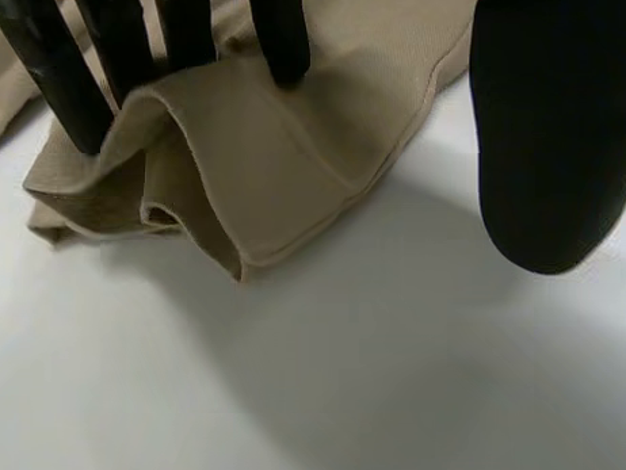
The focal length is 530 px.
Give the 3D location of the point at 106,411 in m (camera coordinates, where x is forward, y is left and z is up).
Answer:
(0.157, 0.062, -0.053)

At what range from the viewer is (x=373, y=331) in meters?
0.14

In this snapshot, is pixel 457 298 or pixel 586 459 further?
pixel 457 298

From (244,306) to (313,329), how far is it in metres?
0.02

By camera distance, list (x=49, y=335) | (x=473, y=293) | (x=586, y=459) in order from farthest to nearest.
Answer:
(x=49, y=335) > (x=473, y=293) > (x=586, y=459)

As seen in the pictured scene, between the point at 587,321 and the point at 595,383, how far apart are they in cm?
1.5

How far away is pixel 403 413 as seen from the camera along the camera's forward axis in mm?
130

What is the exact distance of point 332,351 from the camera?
0.14 meters

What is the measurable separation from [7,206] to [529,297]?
0.747ft

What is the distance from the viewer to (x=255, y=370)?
5.76 inches

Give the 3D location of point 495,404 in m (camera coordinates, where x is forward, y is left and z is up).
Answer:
(0.126, -0.042, -0.039)

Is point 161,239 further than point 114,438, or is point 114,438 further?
point 161,239

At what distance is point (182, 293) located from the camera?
0.17 meters

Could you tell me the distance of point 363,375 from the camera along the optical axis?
0.14 metres

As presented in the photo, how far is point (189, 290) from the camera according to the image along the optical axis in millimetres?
169

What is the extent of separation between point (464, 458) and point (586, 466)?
24 mm

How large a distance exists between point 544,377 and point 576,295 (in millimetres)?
22

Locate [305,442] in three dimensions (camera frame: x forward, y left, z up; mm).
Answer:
(133, 2, -51)

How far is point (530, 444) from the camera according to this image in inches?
4.71

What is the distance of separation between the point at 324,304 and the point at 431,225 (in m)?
0.04

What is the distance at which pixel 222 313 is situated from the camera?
16.0 centimetres

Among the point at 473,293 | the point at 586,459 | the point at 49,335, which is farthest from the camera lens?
the point at 49,335

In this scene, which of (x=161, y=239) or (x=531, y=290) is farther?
(x=161, y=239)
